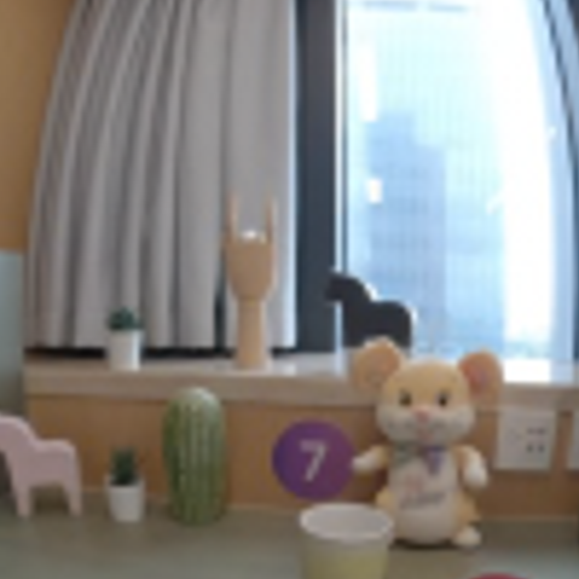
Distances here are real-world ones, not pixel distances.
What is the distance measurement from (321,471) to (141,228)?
64.2 cm

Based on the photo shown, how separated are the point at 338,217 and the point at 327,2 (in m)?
0.656

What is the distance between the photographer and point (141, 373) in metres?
0.740

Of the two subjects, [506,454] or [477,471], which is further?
[506,454]

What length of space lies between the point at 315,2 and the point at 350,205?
0.620m

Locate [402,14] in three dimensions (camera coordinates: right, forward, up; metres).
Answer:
(0.334, 1.374, 0.877)

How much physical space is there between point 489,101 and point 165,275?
40.49 inches

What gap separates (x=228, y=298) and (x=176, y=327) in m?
0.124

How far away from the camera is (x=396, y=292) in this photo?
133.8 cm

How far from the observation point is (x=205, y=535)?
1.946 ft

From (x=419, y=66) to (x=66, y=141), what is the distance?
0.976 metres

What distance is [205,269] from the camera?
1032mm

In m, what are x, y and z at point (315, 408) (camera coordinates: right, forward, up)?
(0.036, 0.690, -0.163)

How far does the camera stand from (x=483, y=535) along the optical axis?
0.585 metres

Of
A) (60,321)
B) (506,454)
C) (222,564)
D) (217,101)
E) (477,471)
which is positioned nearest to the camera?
(222,564)

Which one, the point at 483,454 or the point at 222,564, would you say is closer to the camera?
the point at 222,564

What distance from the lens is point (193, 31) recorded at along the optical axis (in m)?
1.107

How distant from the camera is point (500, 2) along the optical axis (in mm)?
1337

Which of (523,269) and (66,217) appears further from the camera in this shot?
(523,269)

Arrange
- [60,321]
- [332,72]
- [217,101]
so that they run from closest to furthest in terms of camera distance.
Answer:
1. [60,321]
2. [217,101]
3. [332,72]

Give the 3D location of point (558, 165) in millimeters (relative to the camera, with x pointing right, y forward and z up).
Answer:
(767, 1299, 400)

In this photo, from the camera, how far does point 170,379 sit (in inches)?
28.68

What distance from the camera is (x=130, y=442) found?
739 mm
